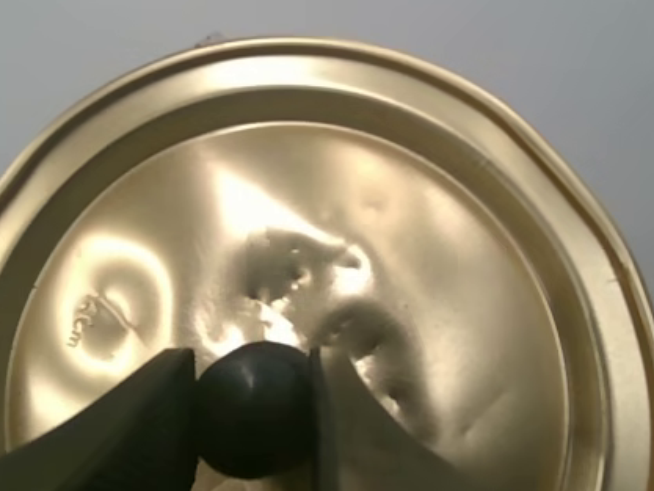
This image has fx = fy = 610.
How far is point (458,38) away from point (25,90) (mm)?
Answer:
184 mm.
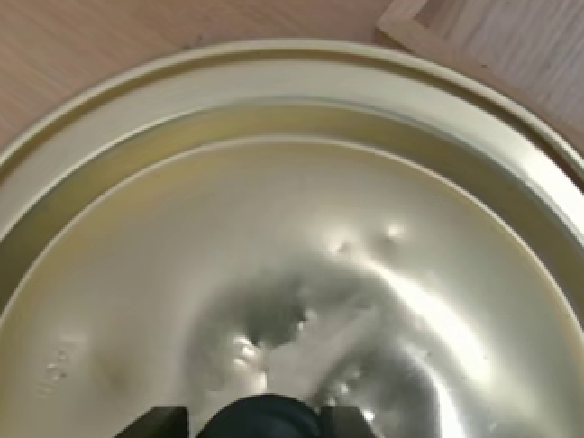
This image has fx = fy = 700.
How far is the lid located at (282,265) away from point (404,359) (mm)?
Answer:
31 mm.
